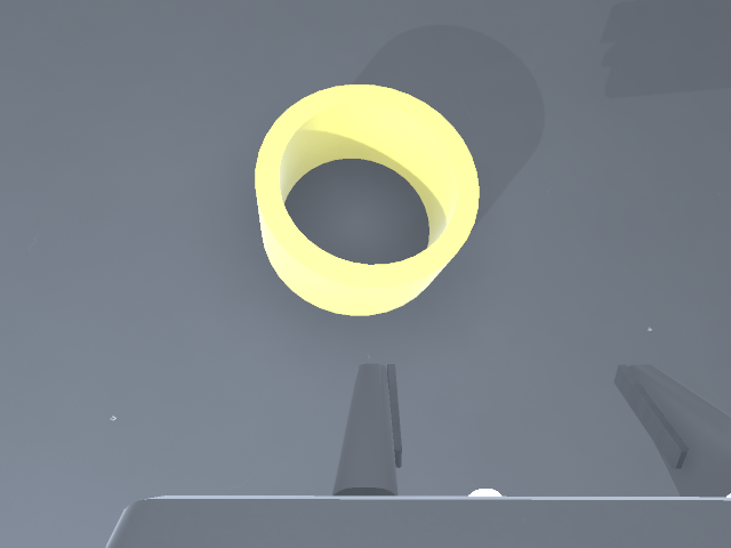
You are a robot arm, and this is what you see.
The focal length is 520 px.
1. How much distance separates the camera from the spot at pixel column 644, row 168?
A: 15.0cm
B: 30.0cm
C: 3.7cm
D: 7.5cm
B: 30.0cm
2. Compute the norm of the vector from the spot at pixel column 130, row 179 to the spot at pixel column 399, row 365.
A: 15.9cm
B: 9.2cm
A: 15.9cm
3. Where along the depth axis is the spot at pixel column 459, row 266, counting from the camera?
A: 54.9cm
B: 26.5cm
B: 26.5cm
4. What's the distance from my viewpoint to the spot at pixel column 677, row 129?
A: 14.9cm
B: 137.1cm
C: 65.4cm
D: 31.2cm
D: 31.2cm
5. Say whether the spot at pixel column 13, row 228 is located less than 10cm from the camera that shot this.
A: Yes
B: No
B: No
6. Camera distance of the spot at pixel column 399, row 365?
A: 12.1cm
B: 24.5cm
B: 24.5cm
7. Q: distance between the spot at pixel column 459, row 266 and the spot at pixel column 651, row 477?
A: 13.4cm
B: 7.6cm
A: 13.4cm
8. What's the camera's distance to the spot at pixel column 130, row 179?
A: 17.2cm
B: 25.5cm
B: 25.5cm
